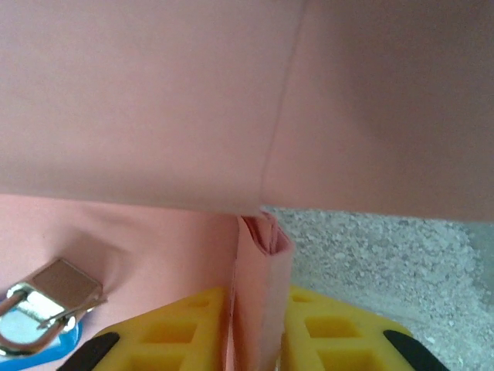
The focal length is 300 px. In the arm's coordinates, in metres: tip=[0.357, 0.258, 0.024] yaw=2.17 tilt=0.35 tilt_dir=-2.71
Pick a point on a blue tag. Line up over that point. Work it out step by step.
Blue tag: at (18, 328)
Where the gripper would land: (251, 300)
Gap right in the picture ≈ -0.066 m
Gap up in the picture ≈ -0.003 m
Picture right, in the arm's axes = (cos(yaw), sin(yaw)) = (cos(2.17), sin(2.17)) = (-0.564, 0.826)
Picture up, in the arm's axes = (-sin(yaw), cos(yaw)) = (-0.826, -0.564)
Move = gap right * picture right + gap up * picture up = -0.066 * (-0.564, 0.826) + (-0.003) * (-0.826, -0.564) = (0.040, -0.053) m
New position = tip + move = (0.357, 0.258) + (0.040, -0.053) = (0.397, 0.205) m
Length of the move = sqrt(0.040^2 + (-0.053)^2) = 0.066 m
Lined up already (within 0.02 m)? 0.066 >= 0.02, so no
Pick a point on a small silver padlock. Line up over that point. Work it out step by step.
Small silver padlock: at (57, 294)
Where the gripper would land: (251, 300)
Gap right in the picture ≈ -0.055 m
Gap up in the picture ≈ 0.006 m
Picture right, in the arm's axes = (cos(yaw), sin(yaw)) = (cos(2.17), sin(2.17)) = (-0.564, 0.826)
Picture up, in the arm's axes = (-sin(yaw), cos(yaw)) = (-0.826, -0.564)
Move = gap right * picture right + gap up * picture up = -0.055 * (-0.564, 0.826) + 0.006 * (-0.826, -0.564) = (0.026, -0.049) m
New position = tip + move = (0.357, 0.258) + (0.026, -0.049) = (0.383, 0.209) m
Length of the move = sqrt(0.026^2 + (-0.049)^2) = 0.055 m
Lined up already (within 0.02 m)? 0.055 >= 0.02, so no
